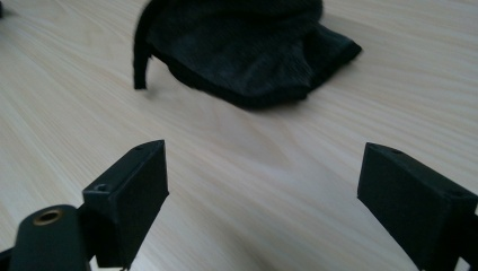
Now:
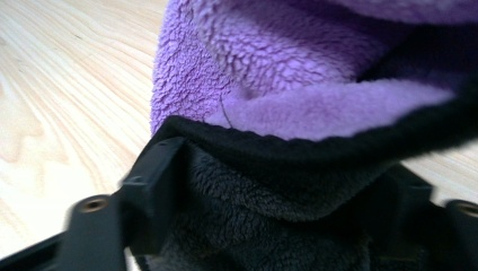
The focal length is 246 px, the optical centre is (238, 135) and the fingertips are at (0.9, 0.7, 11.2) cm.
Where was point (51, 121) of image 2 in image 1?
[105, 24]
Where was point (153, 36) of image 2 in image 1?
out of view
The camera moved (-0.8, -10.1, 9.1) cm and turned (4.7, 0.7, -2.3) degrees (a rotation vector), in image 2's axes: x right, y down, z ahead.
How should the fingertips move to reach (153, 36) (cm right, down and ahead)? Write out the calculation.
Match in image 1: out of view, so can't triangulate
Depth by eye ≈ 25.8 cm
Right of the camera = (x - centre x) × depth / focal length = (153 - 238) × 25.8 / 246 = -8.9 cm
Down from the camera = (y - centre y) × depth / focal length = (36 - 135) × 25.8 / 246 = -10.4 cm
From the fingertips = (right, down, depth) - fingertips = (-8.9, -10.4, 25.8) - (0.9, 0.7, 11.2) = (-9.8, -11.1, 14.6) cm
Between the fingers? no
